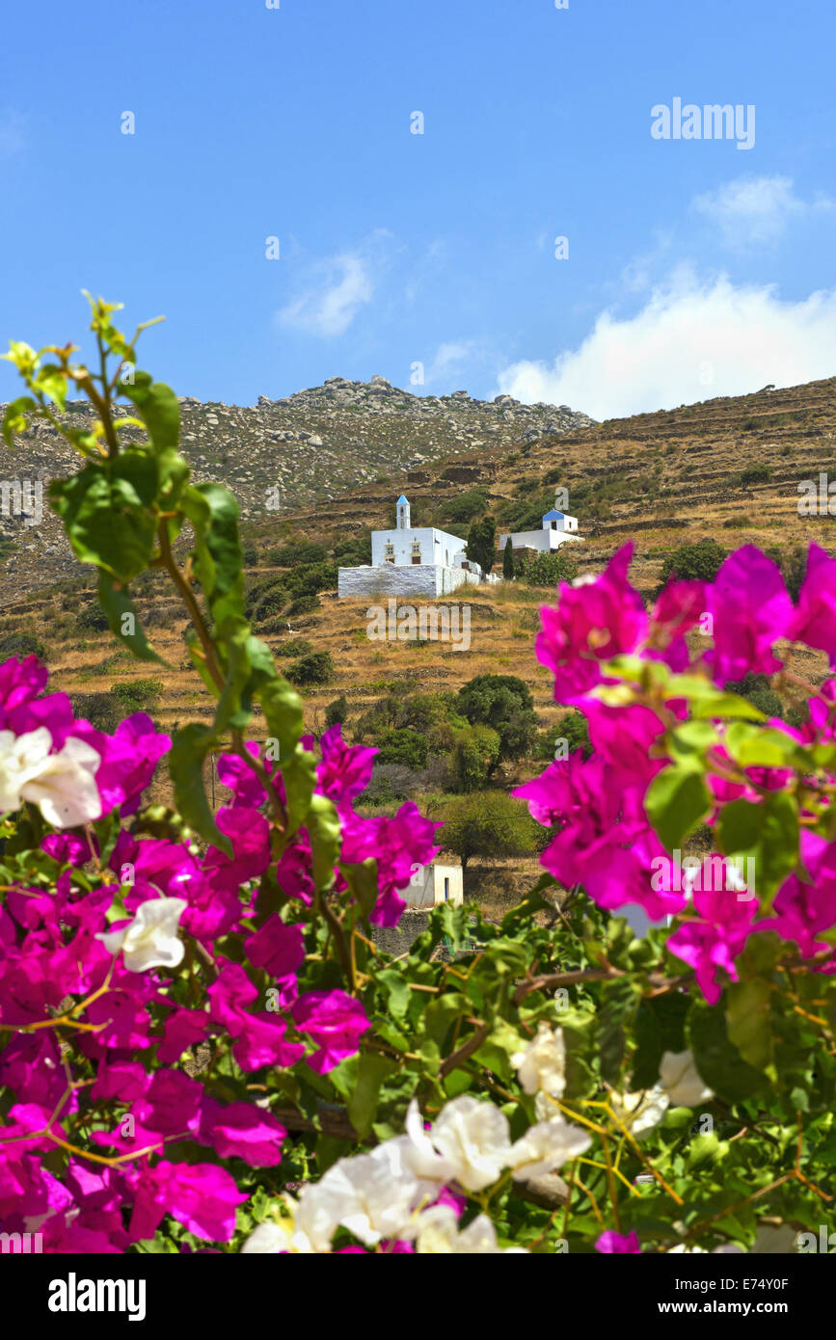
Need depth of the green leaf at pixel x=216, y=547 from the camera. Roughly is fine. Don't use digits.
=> Sixty-seven centimetres.
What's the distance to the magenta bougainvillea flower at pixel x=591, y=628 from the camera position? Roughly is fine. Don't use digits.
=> Sixty-four centimetres.
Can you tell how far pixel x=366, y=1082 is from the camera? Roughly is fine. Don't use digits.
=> Seventy-one centimetres.
